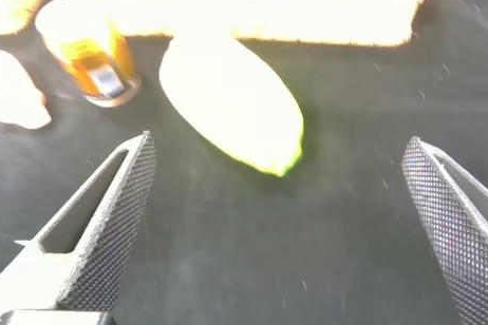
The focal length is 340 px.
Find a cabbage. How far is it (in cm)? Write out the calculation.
Position in the image: (229, 97)
Edges: (204, 137), (265, 63)
Size in pixels = √((265 - 204)² + (137 - 63)²) = 96 px
Real size ≈ 8.8 cm
Distance from the camera = focal length × real size / size in pixels = 340 × 8.8 / 96 = 31.2 cm
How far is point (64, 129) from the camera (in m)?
0.37
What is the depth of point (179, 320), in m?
0.27
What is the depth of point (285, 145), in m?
0.29
